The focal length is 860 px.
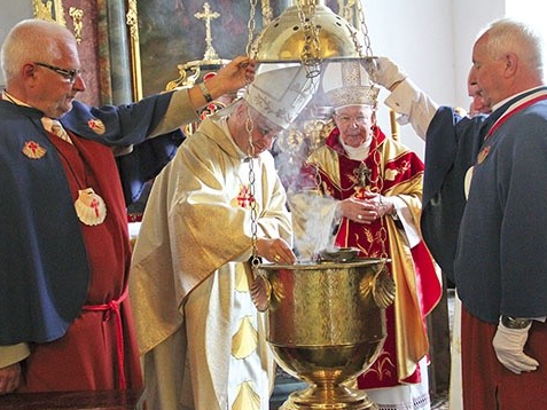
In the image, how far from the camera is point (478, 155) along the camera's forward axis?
129 inches

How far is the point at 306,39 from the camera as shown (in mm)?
2267

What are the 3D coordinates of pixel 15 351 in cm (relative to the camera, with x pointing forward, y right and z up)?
(312, -94, -53)

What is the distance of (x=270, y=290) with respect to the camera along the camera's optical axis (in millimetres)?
2197

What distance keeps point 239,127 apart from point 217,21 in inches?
213

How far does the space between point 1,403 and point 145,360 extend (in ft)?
3.56

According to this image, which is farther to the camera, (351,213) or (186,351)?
(351,213)

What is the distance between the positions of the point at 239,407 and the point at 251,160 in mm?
1493

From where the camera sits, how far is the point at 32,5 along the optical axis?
353 inches

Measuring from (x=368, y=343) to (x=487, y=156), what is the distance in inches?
48.4

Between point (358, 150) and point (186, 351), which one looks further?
point (358, 150)

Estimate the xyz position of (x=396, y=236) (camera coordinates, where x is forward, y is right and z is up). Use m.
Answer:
(4.81, 0.68, -0.18)

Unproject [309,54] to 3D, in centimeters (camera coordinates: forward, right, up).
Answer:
(226, 9, 39)

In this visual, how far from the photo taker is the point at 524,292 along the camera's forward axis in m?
2.85

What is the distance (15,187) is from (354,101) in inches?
53.0

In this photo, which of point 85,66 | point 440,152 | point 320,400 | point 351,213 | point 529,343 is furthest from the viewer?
point 85,66

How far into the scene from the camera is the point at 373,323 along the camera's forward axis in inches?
85.9

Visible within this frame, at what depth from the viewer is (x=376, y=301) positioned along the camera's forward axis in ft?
7.05

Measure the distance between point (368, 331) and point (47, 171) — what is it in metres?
1.59

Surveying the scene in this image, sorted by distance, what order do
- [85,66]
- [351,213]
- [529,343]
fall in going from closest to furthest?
[529,343] → [351,213] → [85,66]

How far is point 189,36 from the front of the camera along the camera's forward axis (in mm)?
8878

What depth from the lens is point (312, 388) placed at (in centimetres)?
224

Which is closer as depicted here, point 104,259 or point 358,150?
point 104,259
